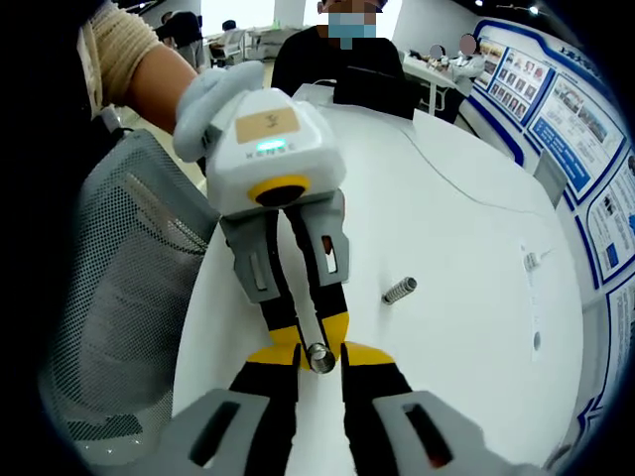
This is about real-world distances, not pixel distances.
A straight line from the spot at <319, 87> to the spot at <337, 162> would be 60.7 cm long.
A straight line from the spot at <271, 208> to the spot at <412, 168> would be 32.5 cm long.
A straight line from the spot at <355, 216> to the spot at <440, 206> would be 16.2 cm long.
The additional distance from the camera to the spot at <412, 168>, beyond the spot at <337, 162>, is 26.6 cm.
